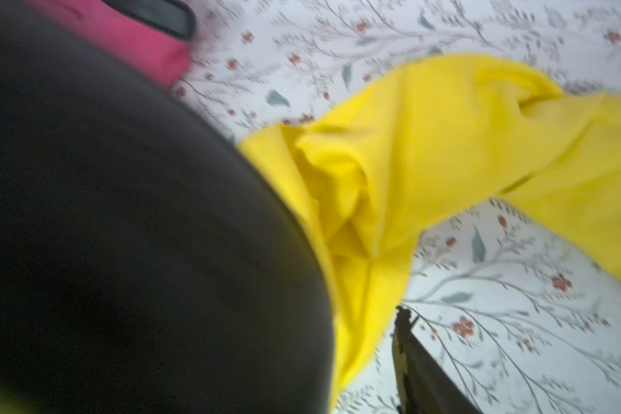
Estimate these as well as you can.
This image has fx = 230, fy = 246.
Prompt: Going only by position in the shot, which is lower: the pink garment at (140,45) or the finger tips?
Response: The finger tips are lower in the shot.

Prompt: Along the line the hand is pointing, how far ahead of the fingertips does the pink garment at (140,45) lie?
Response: Approx. 240 mm.

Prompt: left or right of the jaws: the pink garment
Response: Looks like left.

